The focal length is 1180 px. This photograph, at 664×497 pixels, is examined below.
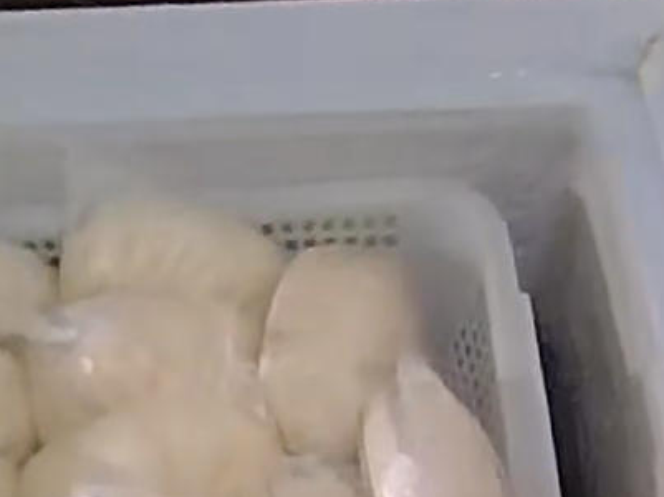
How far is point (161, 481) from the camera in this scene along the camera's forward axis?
562 millimetres

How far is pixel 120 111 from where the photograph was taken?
63.8 cm

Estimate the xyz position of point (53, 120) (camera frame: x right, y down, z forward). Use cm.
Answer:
(-14.9, -6.9, 64.0)

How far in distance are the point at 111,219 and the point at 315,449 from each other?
0.168 m

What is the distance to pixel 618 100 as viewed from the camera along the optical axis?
0.642m

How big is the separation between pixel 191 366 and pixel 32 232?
0.154 m

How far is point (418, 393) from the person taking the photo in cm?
53.7

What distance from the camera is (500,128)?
2.130 ft

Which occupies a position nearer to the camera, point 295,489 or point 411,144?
point 295,489

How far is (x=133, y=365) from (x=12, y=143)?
0.144 meters

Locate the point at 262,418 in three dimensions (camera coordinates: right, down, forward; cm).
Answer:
(-3.5, 8.5, 58.7)

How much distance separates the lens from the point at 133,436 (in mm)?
578

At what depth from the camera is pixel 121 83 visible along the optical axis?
643 millimetres

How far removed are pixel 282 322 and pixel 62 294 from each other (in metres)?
0.118

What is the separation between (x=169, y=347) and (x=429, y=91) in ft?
0.641

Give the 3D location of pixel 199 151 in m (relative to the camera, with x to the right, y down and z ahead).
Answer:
(-0.073, -0.053, 0.657)

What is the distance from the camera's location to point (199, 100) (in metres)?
0.640

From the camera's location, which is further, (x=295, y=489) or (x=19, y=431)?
(x=19, y=431)

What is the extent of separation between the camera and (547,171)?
670 millimetres

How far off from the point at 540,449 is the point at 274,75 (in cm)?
25.0
